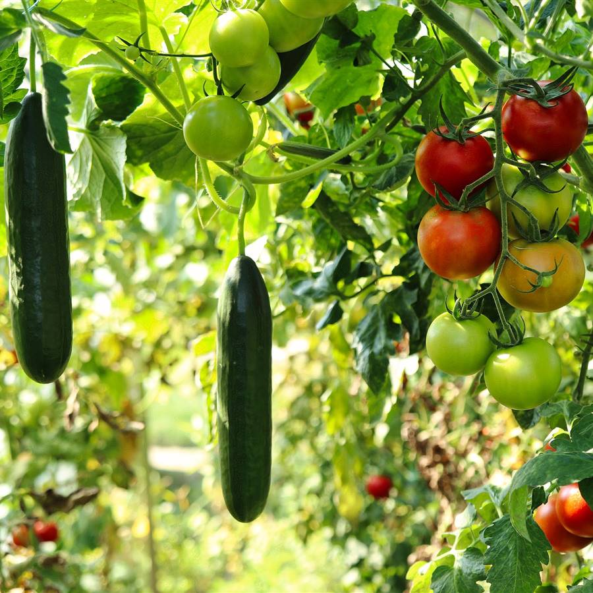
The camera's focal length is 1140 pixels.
<question>how wide would u say the tomato at x=542, y=263 is
Tell me briefly.</question>
<answer>The tomato at x=542, y=263 measures 7.0 cm across.</answer>
<question>Figure out the length of the dark green cucumber at x=37, y=245. Tell me briefly.</question>
<answer>End to end, the dark green cucumber at x=37, y=245 spans about 21.6 cm.</answer>
<question>the dark green cucumber at x=37, y=245 broader than 1.8 cm
Reply YES or NO.</question>
<answer>YES.</answer>
<question>Looking at the red tomato at x=545, y=126, how wide is it? Tell me briefly.</question>
<answer>The physical width of the red tomato at x=545, y=126 comes out to 6.6 cm.</answer>
<question>Jaw opening for the green tomato at x=532, y=200? Tell me briefly.</question>
<answer>The green tomato at x=532, y=200 is roughly 6.9 cm across.</answer>
<question>i need the depth for the green tomato at x=532, y=200
Tell me briefly.</question>
<answer>Looking through the camera, the green tomato at x=532, y=200 is about 90.6 cm away.</answer>
